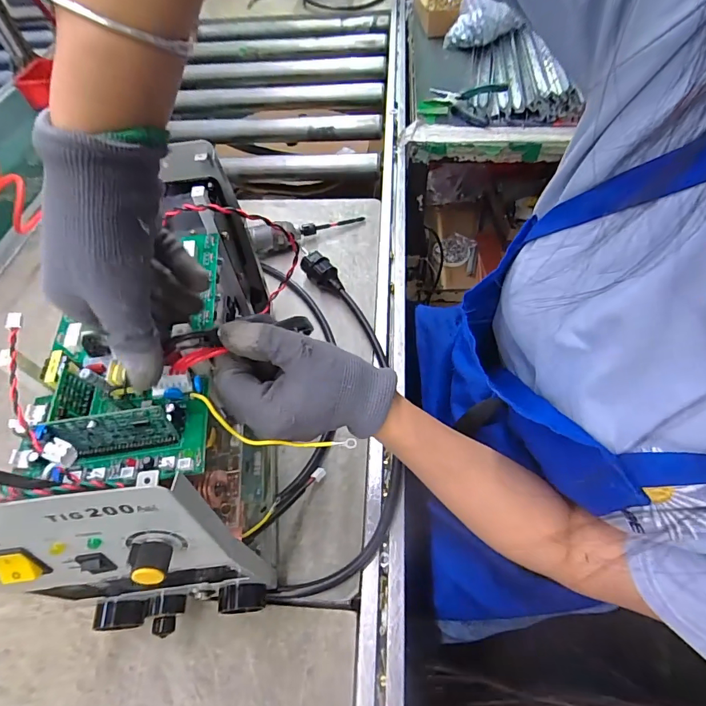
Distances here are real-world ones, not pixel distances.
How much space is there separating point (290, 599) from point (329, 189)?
37.36 inches

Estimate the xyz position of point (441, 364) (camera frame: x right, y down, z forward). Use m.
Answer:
(0.124, 0.016, 0.583)

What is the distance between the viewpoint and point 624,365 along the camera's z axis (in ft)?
0.741

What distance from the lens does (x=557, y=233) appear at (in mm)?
260

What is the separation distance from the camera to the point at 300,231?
650mm

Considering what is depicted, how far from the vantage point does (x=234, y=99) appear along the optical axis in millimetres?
1021

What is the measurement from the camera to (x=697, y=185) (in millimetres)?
184

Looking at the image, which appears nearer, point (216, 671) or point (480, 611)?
point (216, 671)

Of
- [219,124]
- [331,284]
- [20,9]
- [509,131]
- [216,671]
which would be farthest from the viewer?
[20,9]

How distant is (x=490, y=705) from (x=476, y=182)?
46.29 inches

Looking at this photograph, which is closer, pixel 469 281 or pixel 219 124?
pixel 219 124

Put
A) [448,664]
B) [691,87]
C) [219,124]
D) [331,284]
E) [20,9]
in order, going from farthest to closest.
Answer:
[20,9]
[219,124]
[448,664]
[331,284]
[691,87]

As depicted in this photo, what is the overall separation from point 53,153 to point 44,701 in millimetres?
441

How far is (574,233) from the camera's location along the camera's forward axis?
0.248m

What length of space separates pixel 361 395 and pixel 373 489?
19.2 cm

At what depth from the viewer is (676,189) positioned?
0.630 ft

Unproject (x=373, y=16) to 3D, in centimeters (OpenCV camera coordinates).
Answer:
(5.9, -98.1, 122.4)

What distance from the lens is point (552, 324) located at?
0.275 meters

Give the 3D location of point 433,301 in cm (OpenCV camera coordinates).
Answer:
(21.5, -13.6, 111.7)

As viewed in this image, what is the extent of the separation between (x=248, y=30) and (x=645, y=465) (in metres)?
1.529

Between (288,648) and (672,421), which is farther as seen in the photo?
(288,648)

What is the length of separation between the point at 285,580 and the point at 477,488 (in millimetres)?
207

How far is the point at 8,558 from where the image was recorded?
0.772 feet
